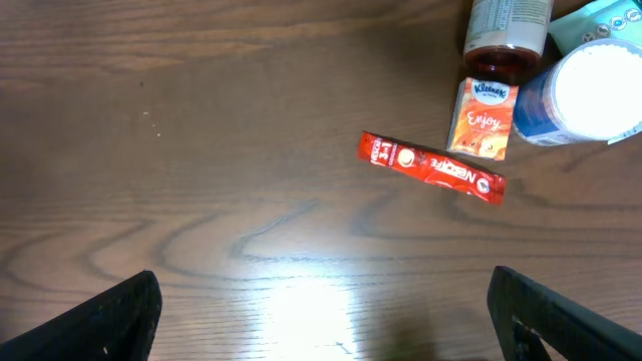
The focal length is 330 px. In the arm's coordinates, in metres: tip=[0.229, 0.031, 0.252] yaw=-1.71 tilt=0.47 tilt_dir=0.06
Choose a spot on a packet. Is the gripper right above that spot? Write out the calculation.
Packet: pixel (483, 116)
Where the gripper would land: (343, 219)
Offset right in the picture ≈ 0.134 m
Offset up in the picture ≈ 0.103 m
Picture right, in the arm's axes = (cos(yaw), sin(yaw)) = (cos(-1.71), sin(-1.71)) = (-0.139, -0.990)
Picture up, in the arm's axes = (-sin(yaw), cos(yaw)) = (0.990, -0.139)
Move = offset right · picture right + offset up · picture up = 0.134 · (-0.139, -0.990) + 0.103 · (0.990, -0.139) = (0.083, -0.147) m
New position = tip + move = (0.229, 0.031) + (0.083, -0.147) = (0.312, -0.116) m
Distance to move = √(0.083² + (-0.147)²) = 0.169 m
Lined up (within 0.02 m)? 0.169 ≥ 0.02, so no
